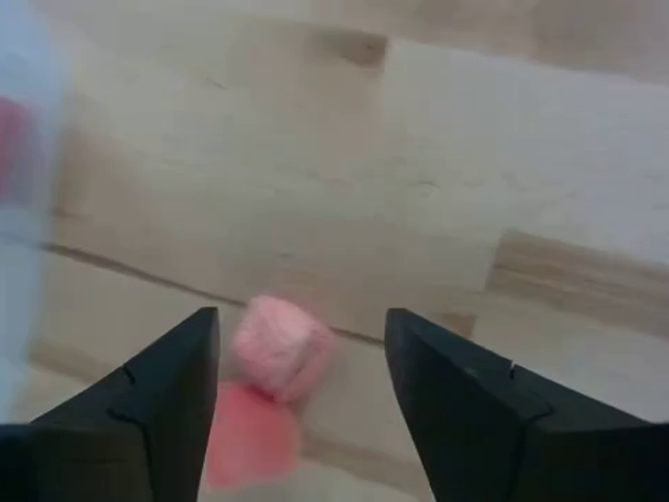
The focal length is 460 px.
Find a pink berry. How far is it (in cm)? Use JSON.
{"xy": [280, 347], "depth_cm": 12.8}
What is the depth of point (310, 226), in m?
0.137
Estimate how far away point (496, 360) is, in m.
0.078
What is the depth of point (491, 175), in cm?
12.4
